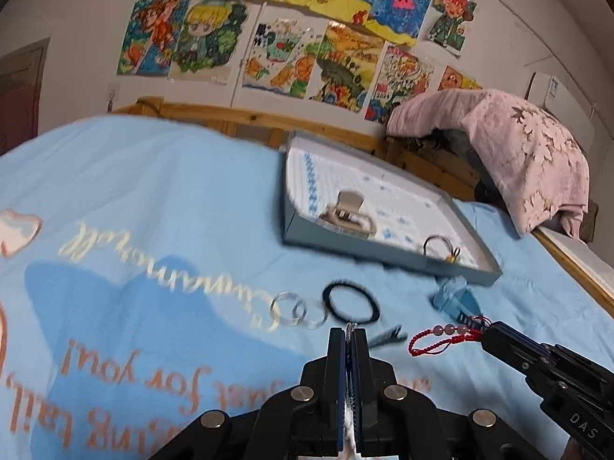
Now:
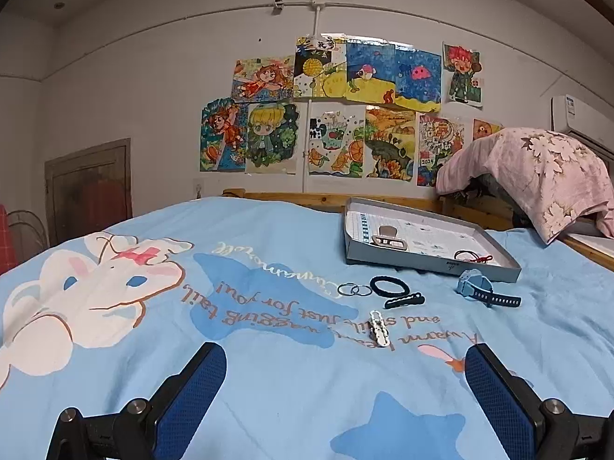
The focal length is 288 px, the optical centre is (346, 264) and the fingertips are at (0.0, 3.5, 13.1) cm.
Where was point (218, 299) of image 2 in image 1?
[70, 391]
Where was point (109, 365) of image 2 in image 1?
out of view
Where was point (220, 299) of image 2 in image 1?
[72, 387]
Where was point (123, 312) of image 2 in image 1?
out of view
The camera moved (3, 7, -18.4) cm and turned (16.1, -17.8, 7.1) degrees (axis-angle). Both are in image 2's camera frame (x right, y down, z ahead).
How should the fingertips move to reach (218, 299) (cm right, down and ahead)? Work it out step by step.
In image 1: (70, 391)
Lens distortion: too large to triangulate
Estimated depth ≈ 28.3 cm
Right of the camera ≈ -13.5 cm
Down from the camera ≈ 3.7 cm
From the fingertips = (right, down, depth) − fingertips = (-13.5, 3.7, 28.3) − (0.0, 3.5, 13.1) = (-13.5, 0.2, 15.2) cm
Between the fingers? no
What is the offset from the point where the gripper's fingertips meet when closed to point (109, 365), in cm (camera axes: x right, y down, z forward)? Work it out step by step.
In image 1: out of view, so can't triangulate
Estimated depth ≈ 14.5 cm
Right of the camera ≈ -17.1 cm
Down from the camera ≈ 7.3 cm
From the fingertips = (right, down, depth) − fingertips = (-17.1, 7.3, 14.5) − (0.0, 3.5, 13.1) = (-17.1, 3.8, 1.4) cm
Between the fingers? no
